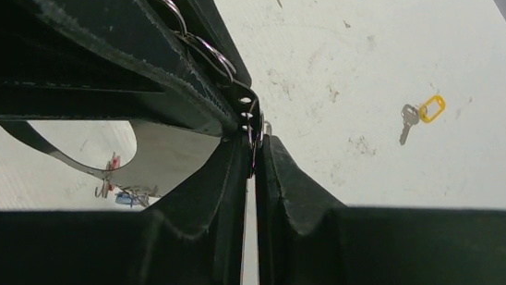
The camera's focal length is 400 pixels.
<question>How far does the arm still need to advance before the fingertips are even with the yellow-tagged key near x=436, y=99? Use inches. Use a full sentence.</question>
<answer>The approach-axis offset between the TCP and the yellow-tagged key near x=436, y=99 is 9.6 in.</answer>
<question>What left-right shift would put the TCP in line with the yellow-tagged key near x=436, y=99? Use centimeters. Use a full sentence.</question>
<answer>The sideways correction needed to align the end effector with the yellow-tagged key near x=436, y=99 is 23.7 cm to the right.</answer>
